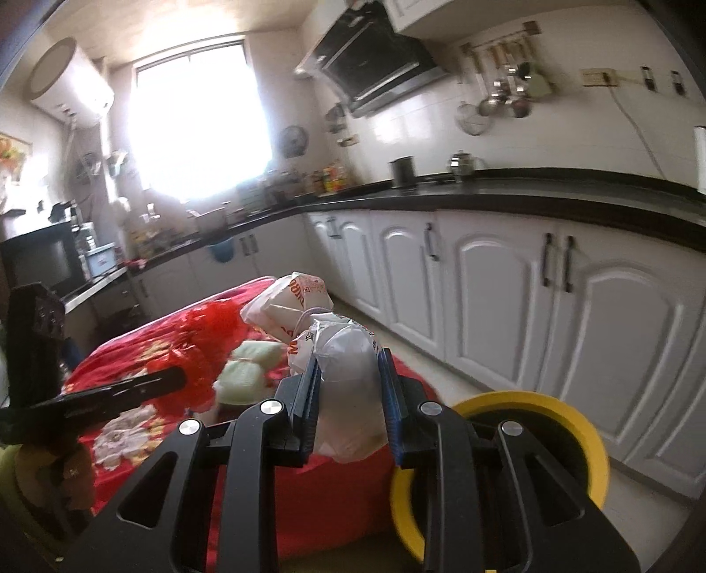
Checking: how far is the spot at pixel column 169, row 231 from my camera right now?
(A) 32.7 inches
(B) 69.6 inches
(B) 69.6 inches

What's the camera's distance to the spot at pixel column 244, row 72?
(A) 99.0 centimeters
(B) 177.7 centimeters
(B) 177.7 centimeters

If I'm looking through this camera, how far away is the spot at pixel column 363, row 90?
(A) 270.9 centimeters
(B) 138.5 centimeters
(B) 138.5 centimeters

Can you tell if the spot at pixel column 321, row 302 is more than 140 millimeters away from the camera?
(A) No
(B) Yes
(B) Yes

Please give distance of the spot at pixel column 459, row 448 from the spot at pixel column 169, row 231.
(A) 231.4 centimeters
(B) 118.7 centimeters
(A) 231.4 centimeters

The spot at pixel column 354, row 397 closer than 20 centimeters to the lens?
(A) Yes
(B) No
(A) Yes

